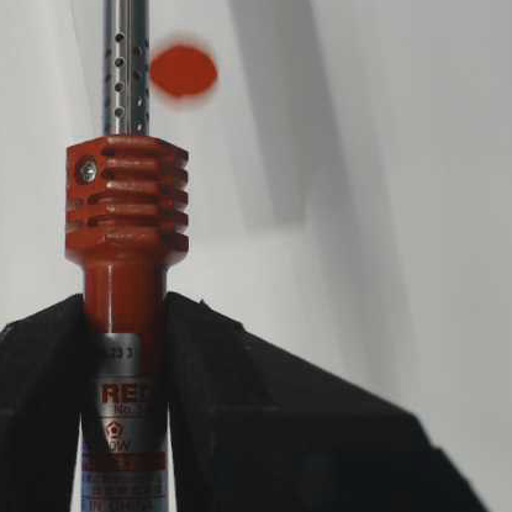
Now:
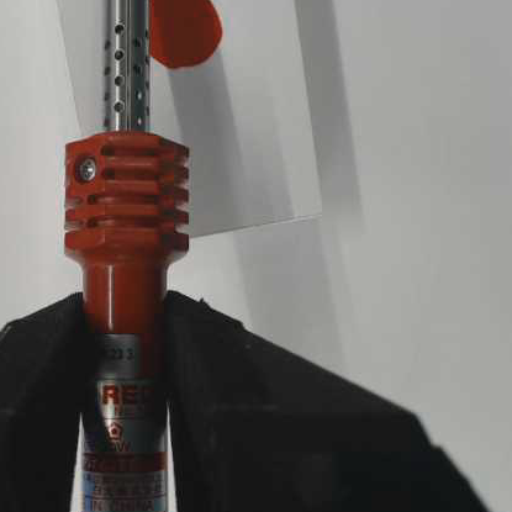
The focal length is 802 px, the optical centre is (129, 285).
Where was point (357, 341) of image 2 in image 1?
[341, 330]
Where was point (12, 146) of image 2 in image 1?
[39, 163]
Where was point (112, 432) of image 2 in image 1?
moved
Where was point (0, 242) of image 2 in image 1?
[29, 246]
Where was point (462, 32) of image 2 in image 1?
[428, 61]
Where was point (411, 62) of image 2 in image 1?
[384, 87]
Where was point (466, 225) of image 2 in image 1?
[436, 228]
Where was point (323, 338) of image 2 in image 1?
[312, 328]
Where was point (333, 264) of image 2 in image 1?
[319, 263]
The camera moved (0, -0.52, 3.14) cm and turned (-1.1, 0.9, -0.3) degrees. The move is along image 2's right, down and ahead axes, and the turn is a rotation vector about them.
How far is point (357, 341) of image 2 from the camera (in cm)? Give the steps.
Same point in image 1: (341, 330)
Lens distortion: small
Without the rotation = (341, 330) rotated by (1.1, -0.9, 0.3) degrees = (327, 315)
Shift in x = 327 − 357 = -30 px
Pixels from centre = 327 − 129 = 198 px
Depth = (focal length × move right − pixels from centre × move ahead) ÷ shift = (802 × 0 − 198 × 3.14) ÷ (-30) = (0 − 621.72) ÷ (-30) = -621.72 ÷ (-30) = 20.7 cm
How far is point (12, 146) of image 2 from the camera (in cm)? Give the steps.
Same point in image 1: (39, 163)
Lens distortion: small
Without the rotation = (39, 163) rotated by (1.1, -0.9, 0.3) degrees = (27, 146)
Shift in x = 27 − 12 = 15 px
Pixels from centre = 27 − 129 = -102 px
Depth = (focal length × move right − pixels from centre × move ahead) ÷ shift = (802 × 0 − (-102) × 3.14) ÷ 15 = (0 − (-320.28)) ÷ 15 = 320.28 ÷ 15 = 21.4 cm
